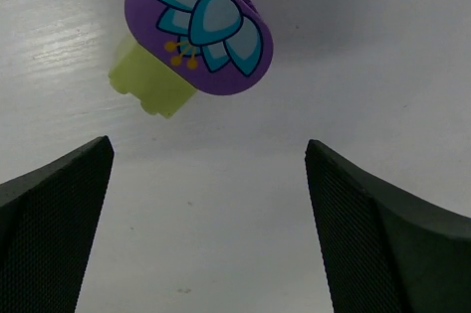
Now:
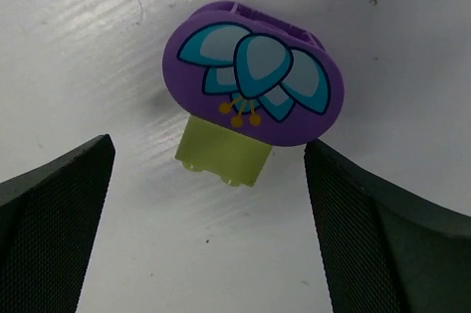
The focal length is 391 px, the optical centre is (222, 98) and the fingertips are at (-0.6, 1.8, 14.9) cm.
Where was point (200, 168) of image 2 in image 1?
[126, 90]
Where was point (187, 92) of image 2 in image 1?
[141, 22]
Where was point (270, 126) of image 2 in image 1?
[202, 73]
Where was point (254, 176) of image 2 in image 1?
[173, 110]
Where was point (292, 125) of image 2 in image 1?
[220, 78]
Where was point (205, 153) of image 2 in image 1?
[137, 79]
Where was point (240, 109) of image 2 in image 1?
[183, 51]
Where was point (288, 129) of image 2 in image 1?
[215, 80]
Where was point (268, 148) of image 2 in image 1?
[193, 90]
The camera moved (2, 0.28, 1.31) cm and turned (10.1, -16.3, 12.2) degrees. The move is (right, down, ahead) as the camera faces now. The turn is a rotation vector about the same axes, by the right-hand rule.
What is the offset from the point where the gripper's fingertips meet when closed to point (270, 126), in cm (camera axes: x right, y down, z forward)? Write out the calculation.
In image 1: (202, 73)
Lens distortion: small
Corrected for the turn = (202, 73) rotated by (-10.1, 16.3, -12.2) degrees = (317, 135)
Disparity in x = 317 − 270 = 47 px
Pixels from centre = 317 − 222 = 95 px
Depth = (focal length × move right − pixels from centre × move ahead) ÷ disparity = (391 × 2 − 95 × 1.31) ÷ 47 = (782 − 124.45) ÷ 47 = 657.55 ÷ 47 = 14.0 cm
Right of the camera = (x − centre x) × depth ÷ focal length = (270 − 222) × 14.0 ÷ 391 = 1.7 cm
Down from the camera = (y − centre y) × depth ÷ focal length = (126 − 98) × 14.0 ÷ 391 = 1.0 cm
Offset = (right, down, depth) − fingertips = (1.7, 1.0, 14.0) − (-0.6, 1.8, 14.9) = (2.3, -0.8, -0.9) cm
Would the fingertips close on that exact spot? maybe
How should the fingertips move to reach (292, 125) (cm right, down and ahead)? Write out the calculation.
In image 1: (220, 78)
Lens distortion: small
Corrected for the turn = (220, 78) rotated by (-10.1, 16.3, -12.2) degrees = (337, 136)
Disparity in x = 337 − 292 = 45 px
Pixels from centre = 337 − 222 = 115 px
Depth = (focal length × move right − pixels from centre × move ahead) ÷ disparity = (391 × 2 − 115 × 1.31) ÷ 45 = (782 − 150.65) ÷ 45 = 631.35 ÷ 45 = 14.0 cm
Right of the camera = (x − centre x) × depth ÷ focal length = (292 − 222) × 14.0 ÷ 391 = 2.5 cm
Down from the camera = (y − centre y) × depth ÷ focal length = (125 − 98) × 14.0 ÷ 391 = 1.0 cm
Offset = (right, down, depth) − fingertips = (2.5, 1.0, 14.0) − (-0.6, 1.8, 14.9) = (3.1, -0.8, -0.9) cm
Would the fingertips close on that exact spot? maybe
